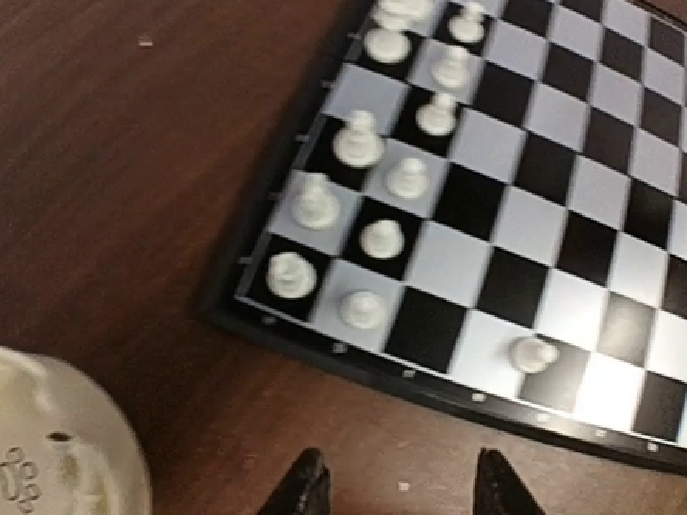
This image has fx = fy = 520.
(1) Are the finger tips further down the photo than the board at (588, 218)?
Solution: Yes.
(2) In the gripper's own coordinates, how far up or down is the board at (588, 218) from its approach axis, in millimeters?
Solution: 22mm down.
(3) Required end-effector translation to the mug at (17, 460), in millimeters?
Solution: 176mm left, then 93mm down, then 46mm forward.
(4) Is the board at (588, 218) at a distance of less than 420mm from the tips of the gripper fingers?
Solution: Yes.
